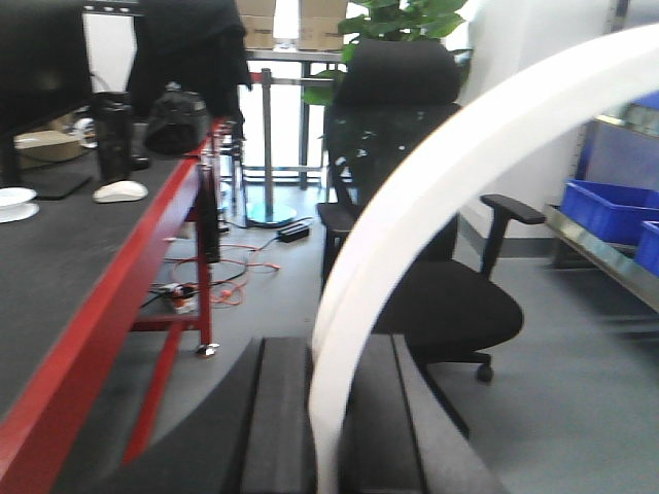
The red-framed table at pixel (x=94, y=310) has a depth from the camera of 27.5 inches.
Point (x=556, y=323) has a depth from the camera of 79.3 inches.
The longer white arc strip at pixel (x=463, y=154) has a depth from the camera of 3.1 inches.
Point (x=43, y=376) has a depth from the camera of 22.5 inches.
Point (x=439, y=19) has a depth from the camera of 100.6 inches.
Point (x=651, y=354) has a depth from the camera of 72.8 inches.
